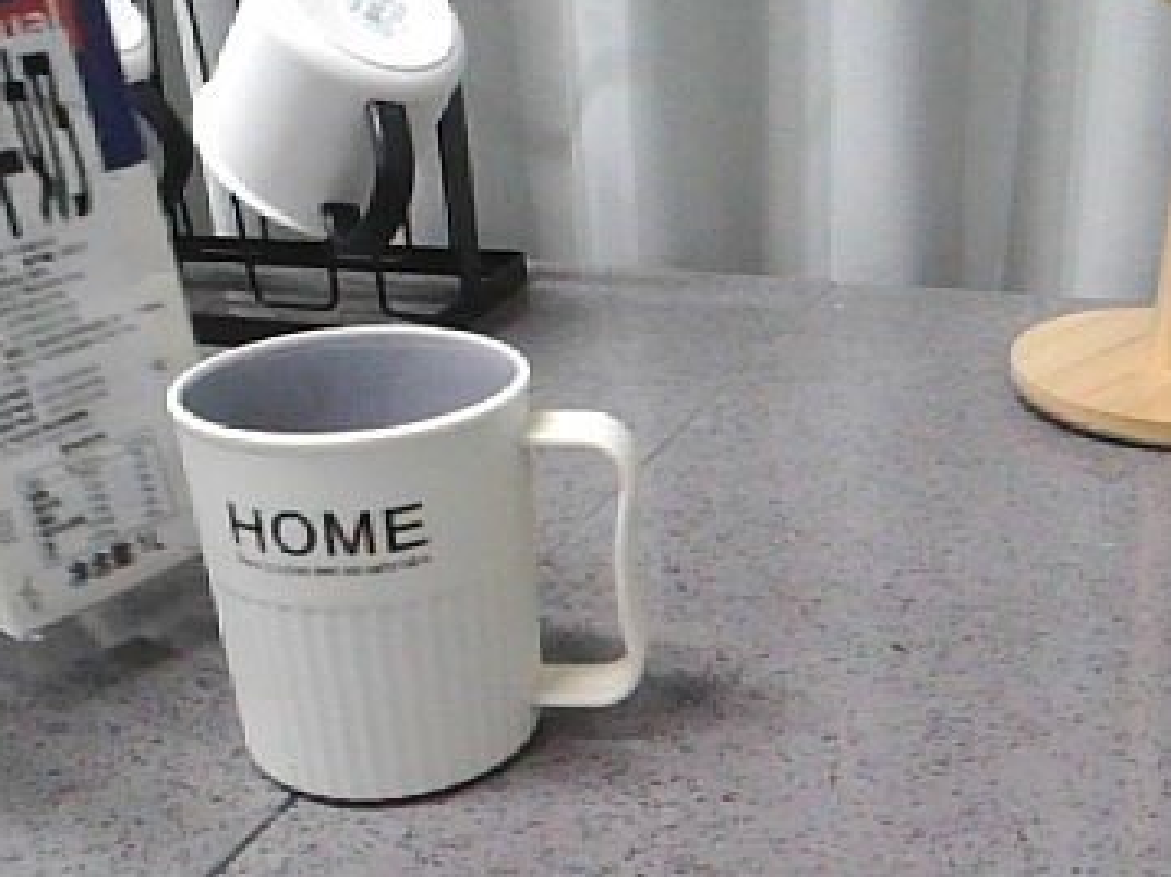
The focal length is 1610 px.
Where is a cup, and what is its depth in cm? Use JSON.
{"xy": [358, 453], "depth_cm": 34.4}
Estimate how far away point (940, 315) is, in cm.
73.5
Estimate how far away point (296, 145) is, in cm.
64.7
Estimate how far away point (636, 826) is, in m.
0.384
